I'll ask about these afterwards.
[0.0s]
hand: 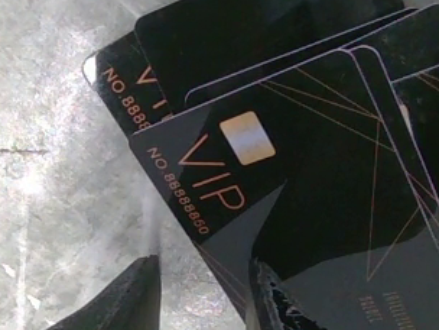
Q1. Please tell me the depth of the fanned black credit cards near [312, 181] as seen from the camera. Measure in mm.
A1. 141 mm.

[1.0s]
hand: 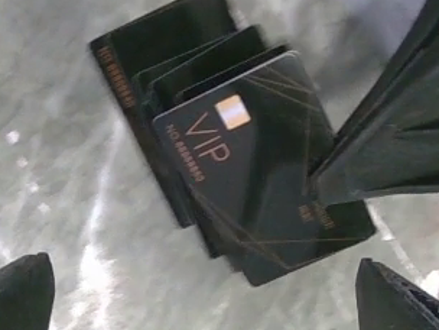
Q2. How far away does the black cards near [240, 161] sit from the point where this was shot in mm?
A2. 244 mm.

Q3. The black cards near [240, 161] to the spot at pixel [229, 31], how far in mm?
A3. 56 mm.

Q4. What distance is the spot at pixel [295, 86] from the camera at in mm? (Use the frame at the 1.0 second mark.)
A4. 243 mm.

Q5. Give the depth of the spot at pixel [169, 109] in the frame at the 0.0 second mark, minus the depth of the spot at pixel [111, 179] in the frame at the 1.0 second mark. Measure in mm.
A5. -113 mm.

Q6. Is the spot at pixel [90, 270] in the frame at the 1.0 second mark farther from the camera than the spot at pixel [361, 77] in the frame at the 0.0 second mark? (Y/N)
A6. Y.

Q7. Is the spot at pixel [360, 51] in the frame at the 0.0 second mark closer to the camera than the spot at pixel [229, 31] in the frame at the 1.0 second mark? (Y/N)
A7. Y.

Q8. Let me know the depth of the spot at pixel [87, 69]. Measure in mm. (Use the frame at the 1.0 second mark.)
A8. 243 mm.

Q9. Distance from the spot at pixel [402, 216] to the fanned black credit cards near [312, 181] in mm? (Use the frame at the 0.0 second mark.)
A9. 24 mm.

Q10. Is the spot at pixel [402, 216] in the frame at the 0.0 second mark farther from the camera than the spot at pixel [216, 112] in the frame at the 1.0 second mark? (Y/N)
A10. N.

